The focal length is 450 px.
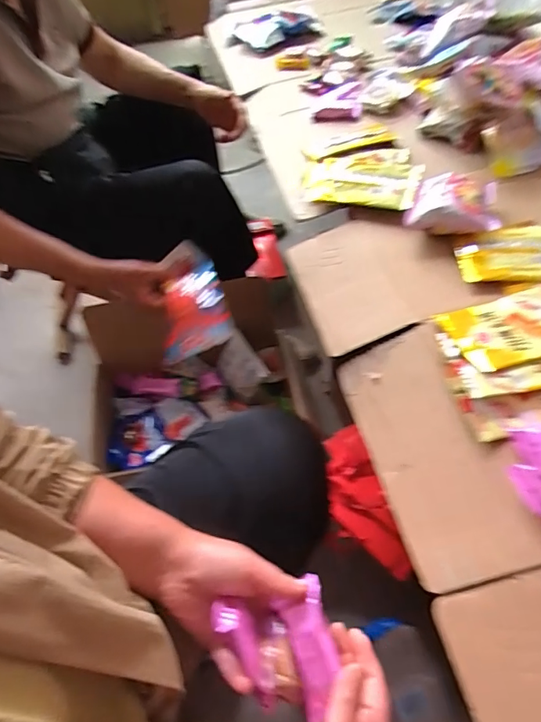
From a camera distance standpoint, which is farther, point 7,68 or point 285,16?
point 285,16

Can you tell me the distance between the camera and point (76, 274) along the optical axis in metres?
0.679

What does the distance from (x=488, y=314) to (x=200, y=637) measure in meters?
0.464

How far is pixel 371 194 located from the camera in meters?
0.694

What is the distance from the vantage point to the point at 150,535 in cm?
40.1

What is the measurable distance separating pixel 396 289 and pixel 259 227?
0.786 metres

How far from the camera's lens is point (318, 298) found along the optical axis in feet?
2.072

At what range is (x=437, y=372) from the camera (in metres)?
0.519

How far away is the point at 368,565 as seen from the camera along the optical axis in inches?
28.41

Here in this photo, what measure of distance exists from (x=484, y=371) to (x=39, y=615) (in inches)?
17.79

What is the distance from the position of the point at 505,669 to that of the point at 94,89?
3.871 ft

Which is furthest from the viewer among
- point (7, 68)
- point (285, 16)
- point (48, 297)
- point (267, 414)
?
point (48, 297)

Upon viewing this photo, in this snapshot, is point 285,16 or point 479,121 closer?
point 479,121

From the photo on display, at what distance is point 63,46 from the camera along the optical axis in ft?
2.828

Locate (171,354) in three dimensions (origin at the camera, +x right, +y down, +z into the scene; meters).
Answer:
(-0.137, -0.009, 0.625)

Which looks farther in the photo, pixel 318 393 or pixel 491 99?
pixel 318 393

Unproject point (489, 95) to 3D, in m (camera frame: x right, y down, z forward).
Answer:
(0.335, -0.406, 0.693)

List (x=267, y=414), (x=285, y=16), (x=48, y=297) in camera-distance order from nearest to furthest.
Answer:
(x=267, y=414), (x=285, y=16), (x=48, y=297)

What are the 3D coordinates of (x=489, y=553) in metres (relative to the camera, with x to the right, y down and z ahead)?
(0.203, 0.178, 0.420)

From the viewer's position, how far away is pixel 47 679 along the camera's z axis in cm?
25.5

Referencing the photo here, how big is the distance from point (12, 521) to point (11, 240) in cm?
45.7

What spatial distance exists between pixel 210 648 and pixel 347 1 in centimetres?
149.4

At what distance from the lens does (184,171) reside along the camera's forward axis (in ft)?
2.611
